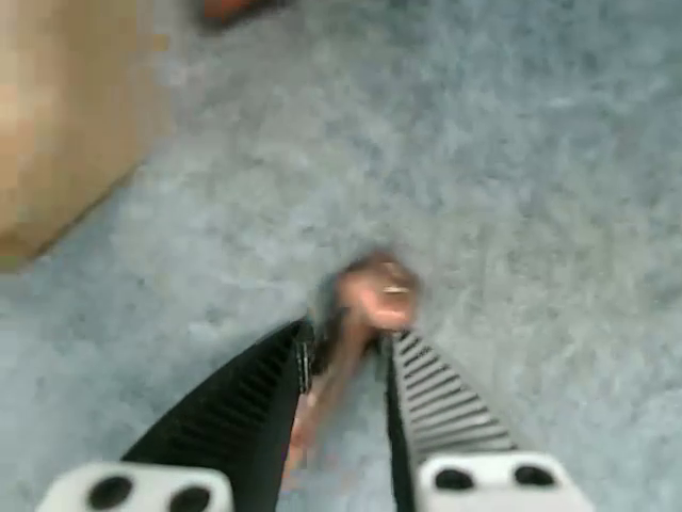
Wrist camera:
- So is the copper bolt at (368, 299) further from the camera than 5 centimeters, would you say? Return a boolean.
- True
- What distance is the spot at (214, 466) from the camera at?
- Around 8.0 centimeters.
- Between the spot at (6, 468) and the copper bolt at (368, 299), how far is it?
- Around 11.9 centimeters.
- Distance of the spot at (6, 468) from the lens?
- Around 14.0 centimeters.
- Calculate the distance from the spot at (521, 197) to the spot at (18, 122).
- Around 11.4 centimeters.
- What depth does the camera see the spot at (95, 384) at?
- Around 13.0 centimeters.
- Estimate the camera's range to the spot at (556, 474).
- Around 7.3 centimeters.
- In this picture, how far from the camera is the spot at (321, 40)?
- Around 10.1 centimeters.
